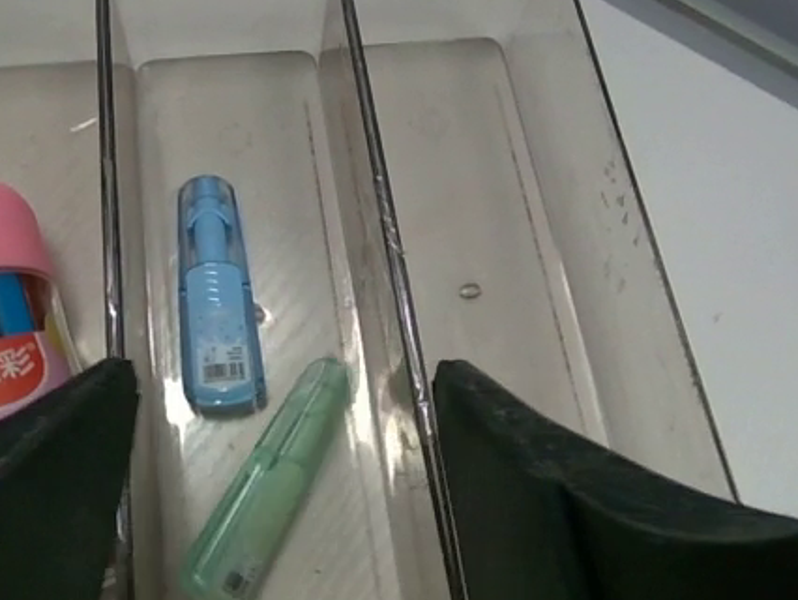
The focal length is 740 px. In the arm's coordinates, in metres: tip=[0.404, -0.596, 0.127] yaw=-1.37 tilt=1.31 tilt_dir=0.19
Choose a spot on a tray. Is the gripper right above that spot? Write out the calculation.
Tray: pixel (495, 169)
Spot straight below the gripper: (275, 460)
Error right in the image ≈ 0.084 m
Error up in the image ≈ 0.116 m
Image right, in the arm's axes = (cos(yaw), sin(yaw)) = (cos(-1.37), sin(-1.37)) = (0.199, -0.980)
Image up, in the arm's axes = (-sin(yaw), cos(yaw)) = (0.980, 0.199)
Move = error right * image right + error up * image up = 0.084 * (0.199, -0.980) + 0.116 * (0.980, 0.199) = (0.130, -0.059) m
New position = tip + move = (0.404, -0.596) + (0.130, -0.059) = (0.534, -0.655) m
Length of the move = sqrt(0.130^2 + (-0.059)^2) = 0.143 m
Lined up (within 0.02 m)? 0.143 >= 0.02, so no
